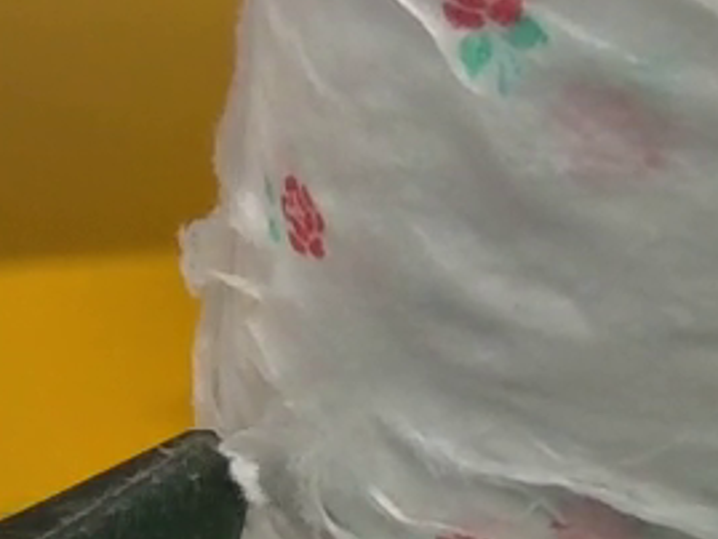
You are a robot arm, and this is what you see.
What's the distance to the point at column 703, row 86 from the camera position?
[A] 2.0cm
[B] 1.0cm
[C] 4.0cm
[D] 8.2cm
[D]
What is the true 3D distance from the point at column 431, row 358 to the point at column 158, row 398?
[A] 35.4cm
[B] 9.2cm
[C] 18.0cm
[B]
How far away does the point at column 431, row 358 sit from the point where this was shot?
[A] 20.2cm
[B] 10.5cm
[B]
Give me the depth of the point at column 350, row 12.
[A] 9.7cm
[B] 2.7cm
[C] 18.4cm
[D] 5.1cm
[A]
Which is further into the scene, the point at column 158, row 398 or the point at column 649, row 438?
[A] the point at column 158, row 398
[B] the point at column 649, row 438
[A]
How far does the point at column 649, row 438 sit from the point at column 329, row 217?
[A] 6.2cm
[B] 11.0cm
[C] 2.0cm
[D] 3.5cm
[D]
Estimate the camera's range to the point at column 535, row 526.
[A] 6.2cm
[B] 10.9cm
[B]
